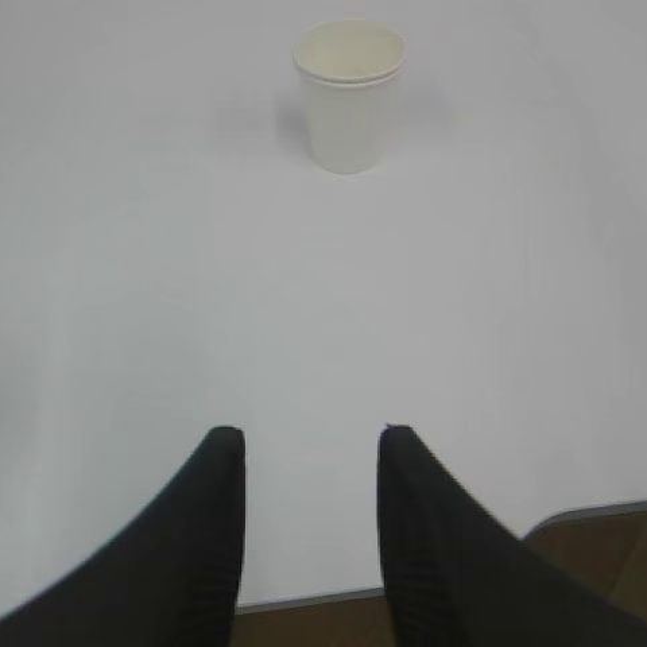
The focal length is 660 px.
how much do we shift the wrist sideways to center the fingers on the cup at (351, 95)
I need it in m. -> 0.028 m to the right
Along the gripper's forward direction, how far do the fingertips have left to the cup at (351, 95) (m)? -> 0.349 m
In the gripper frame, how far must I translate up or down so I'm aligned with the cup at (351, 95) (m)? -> 0.043 m up
